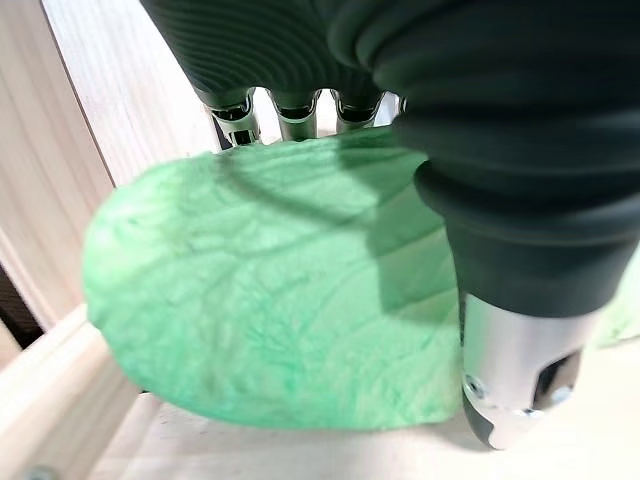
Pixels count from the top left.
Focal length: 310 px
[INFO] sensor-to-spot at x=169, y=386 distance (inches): 4.6
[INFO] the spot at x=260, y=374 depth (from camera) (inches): 4.5
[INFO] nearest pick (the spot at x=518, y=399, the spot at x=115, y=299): spot at x=518, y=399
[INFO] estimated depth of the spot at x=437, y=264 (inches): 4.5
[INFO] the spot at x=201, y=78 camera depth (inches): 3.7
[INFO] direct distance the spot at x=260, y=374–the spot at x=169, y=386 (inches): 1.3
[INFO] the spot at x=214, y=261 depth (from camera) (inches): 4.8
